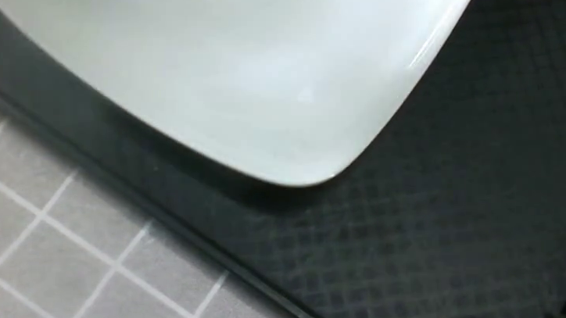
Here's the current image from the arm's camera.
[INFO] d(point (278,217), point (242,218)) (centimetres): 1.9
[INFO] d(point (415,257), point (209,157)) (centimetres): 11.8
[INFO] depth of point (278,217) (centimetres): 36.5
